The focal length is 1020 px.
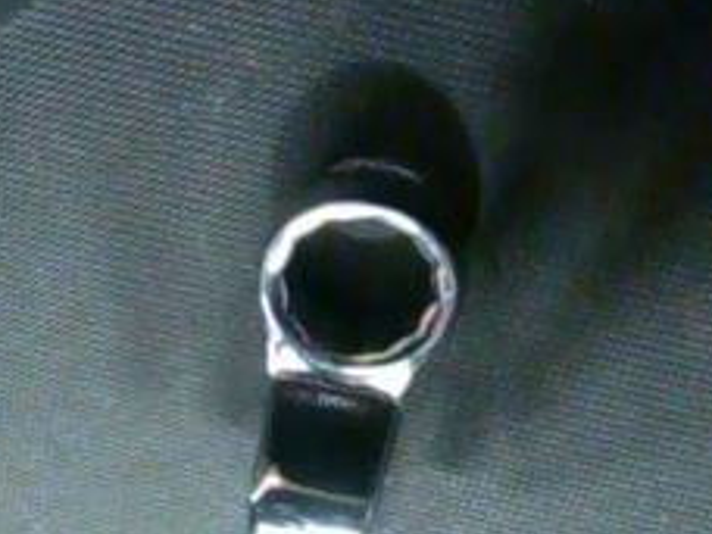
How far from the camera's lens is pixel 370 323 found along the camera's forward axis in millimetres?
96

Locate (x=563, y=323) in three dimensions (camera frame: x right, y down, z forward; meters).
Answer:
(0.020, 0.006, 0.103)

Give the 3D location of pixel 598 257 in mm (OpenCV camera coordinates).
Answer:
(23, -1, 100)

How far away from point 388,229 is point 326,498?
27mm

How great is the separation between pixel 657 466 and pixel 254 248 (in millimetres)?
48

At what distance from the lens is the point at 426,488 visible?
0.369 ft

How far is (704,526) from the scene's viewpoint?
0.11 meters

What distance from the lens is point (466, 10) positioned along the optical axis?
0.304 ft

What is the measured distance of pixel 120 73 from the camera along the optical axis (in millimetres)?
97

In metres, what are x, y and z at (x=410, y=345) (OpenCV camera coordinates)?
(0.005, 0.007, 0.095)

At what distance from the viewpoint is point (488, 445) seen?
0.359 feet

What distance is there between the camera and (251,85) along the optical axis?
9.6 cm

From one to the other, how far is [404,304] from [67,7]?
42mm

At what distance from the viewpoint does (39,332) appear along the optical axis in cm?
10.9

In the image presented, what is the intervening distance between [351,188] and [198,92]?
0.02 metres

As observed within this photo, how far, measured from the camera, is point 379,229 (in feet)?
0.32

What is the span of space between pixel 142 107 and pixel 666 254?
0.171 feet

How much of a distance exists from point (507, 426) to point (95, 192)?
4.9cm
